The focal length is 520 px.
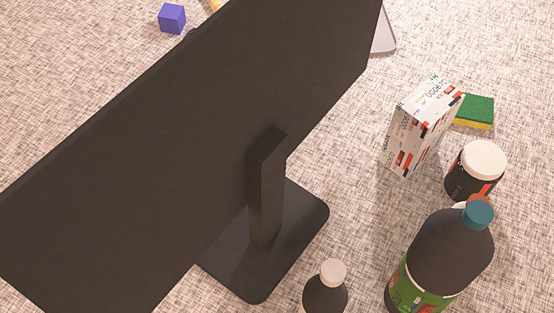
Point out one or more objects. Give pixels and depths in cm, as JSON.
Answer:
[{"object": "box", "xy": [419, 126], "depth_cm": 82.0}, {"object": "bottle", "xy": [325, 291], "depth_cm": 63.6}, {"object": "jar", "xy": [475, 170], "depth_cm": 83.9}]

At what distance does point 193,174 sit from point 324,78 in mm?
276

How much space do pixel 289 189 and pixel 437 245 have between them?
0.354 m

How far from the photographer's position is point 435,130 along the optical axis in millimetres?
855

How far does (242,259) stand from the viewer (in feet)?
2.785

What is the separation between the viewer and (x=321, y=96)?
30.49 inches

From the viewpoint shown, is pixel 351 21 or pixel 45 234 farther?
pixel 351 21

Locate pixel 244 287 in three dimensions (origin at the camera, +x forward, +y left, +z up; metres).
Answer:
(0.824, 0.052, -0.206)

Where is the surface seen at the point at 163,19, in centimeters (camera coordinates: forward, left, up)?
(109.9, 23.8, 28.8)

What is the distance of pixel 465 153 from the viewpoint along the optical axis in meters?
0.856

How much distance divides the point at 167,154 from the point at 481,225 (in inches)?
13.35

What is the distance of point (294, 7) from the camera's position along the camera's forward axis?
537 mm

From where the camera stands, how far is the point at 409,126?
839mm

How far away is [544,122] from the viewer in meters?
1.024

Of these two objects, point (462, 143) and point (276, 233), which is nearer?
point (276, 233)

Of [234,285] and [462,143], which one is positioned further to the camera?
[462,143]

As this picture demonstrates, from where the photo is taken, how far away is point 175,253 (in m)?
0.628

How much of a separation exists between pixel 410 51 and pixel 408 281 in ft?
1.900
